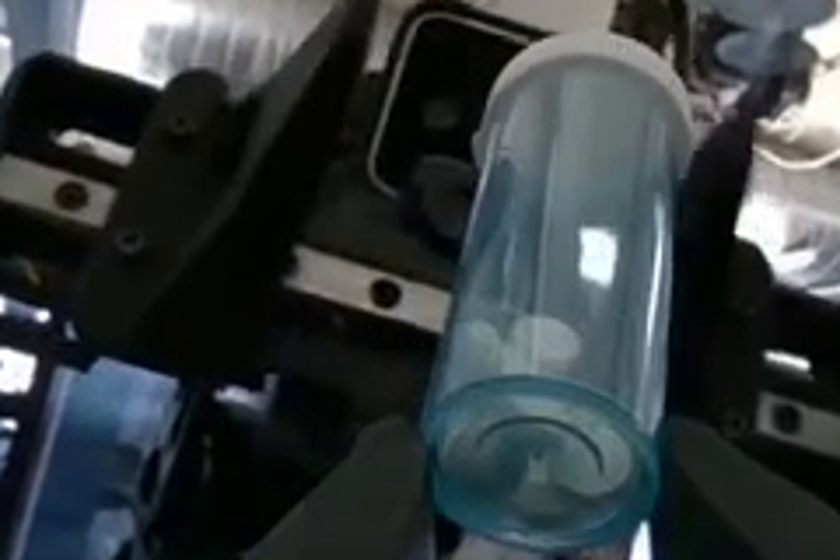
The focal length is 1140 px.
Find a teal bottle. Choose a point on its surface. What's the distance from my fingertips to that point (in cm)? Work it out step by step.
Where the fingertips would meet: pixel (531, 486), depth ~ 11.0 cm
Teal bottle: pixel (551, 295), depth ~ 10.8 cm
Ahead = object depth - fingertip depth = 10.8 - 11.0 = -0.2 cm
Right of the fingertips ~ 0.2 cm
Down from the fingertips ~ -1.8 cm
Distance = sqrt(ahead**2 + right**2 + down**2) = sqrt((-0.2)**2 + 0.2**2 + (-1.8)**2) = 1.8 cm
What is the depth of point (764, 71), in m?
3.499
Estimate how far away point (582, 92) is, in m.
0.134
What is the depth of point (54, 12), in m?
3.387
